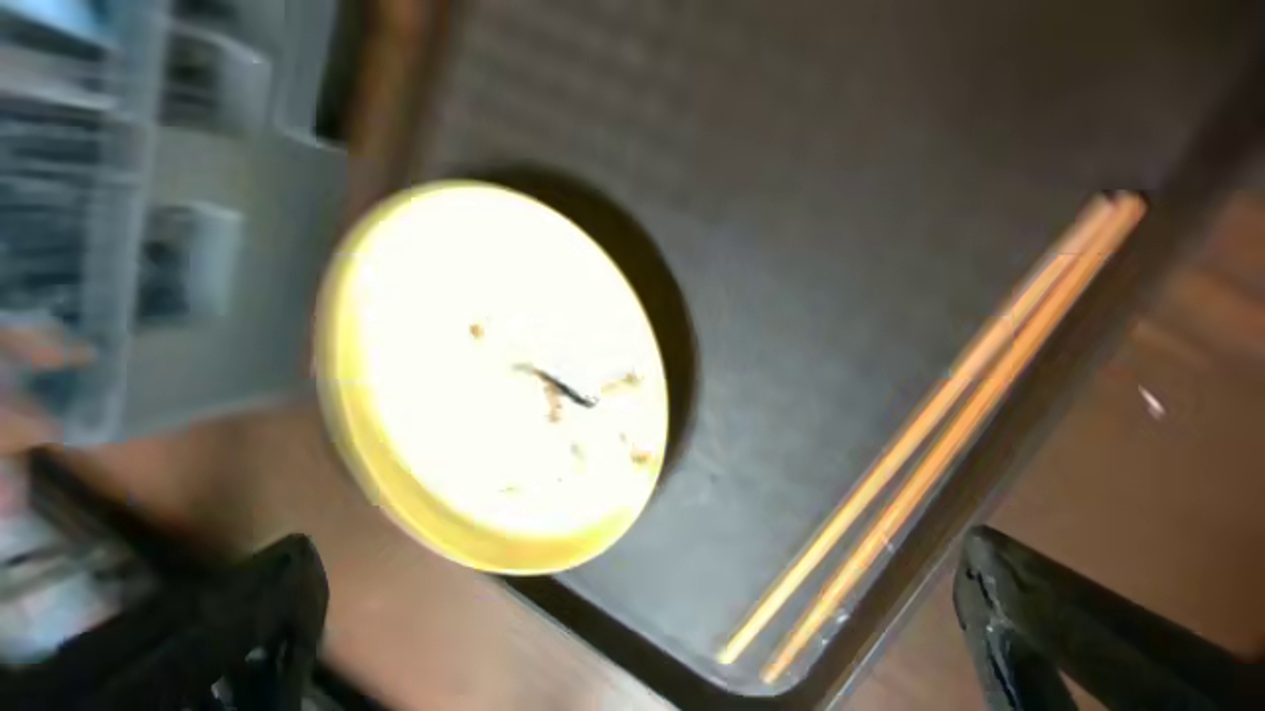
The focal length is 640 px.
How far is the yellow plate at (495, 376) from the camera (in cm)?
31.6
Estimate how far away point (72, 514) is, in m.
0.474
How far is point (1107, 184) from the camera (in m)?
0.209
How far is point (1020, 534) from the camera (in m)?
0.243
